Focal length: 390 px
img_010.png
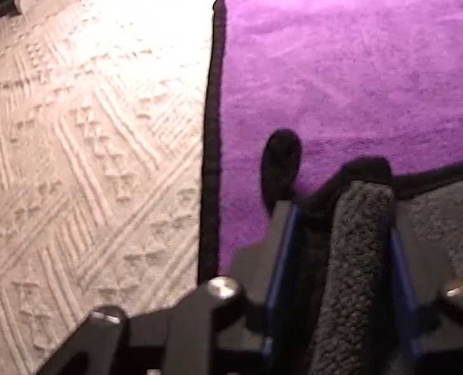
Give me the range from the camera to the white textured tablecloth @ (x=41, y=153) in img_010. 8.0 inches
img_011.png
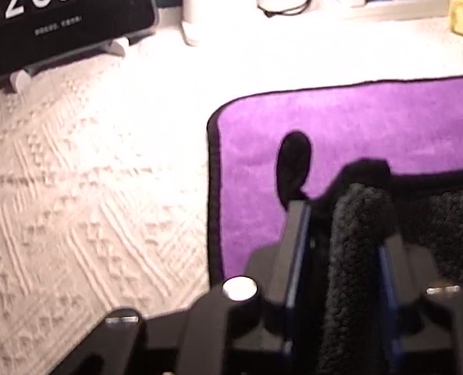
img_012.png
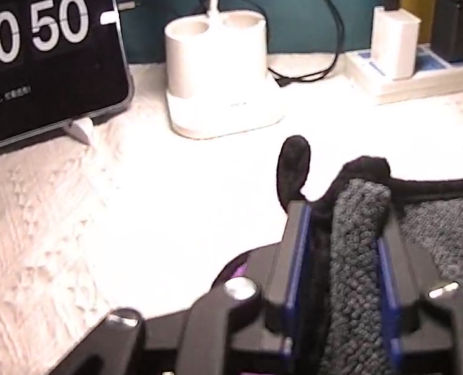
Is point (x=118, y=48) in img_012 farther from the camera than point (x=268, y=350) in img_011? Yes
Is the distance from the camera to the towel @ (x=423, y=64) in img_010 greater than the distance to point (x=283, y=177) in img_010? Yes
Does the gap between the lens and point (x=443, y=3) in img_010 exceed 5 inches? Yes
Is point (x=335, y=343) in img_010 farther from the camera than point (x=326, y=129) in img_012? No
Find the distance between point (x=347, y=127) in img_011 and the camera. 11.2 inches
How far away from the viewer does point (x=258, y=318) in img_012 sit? 3.3 inches
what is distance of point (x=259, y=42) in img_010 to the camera 8.6 inches
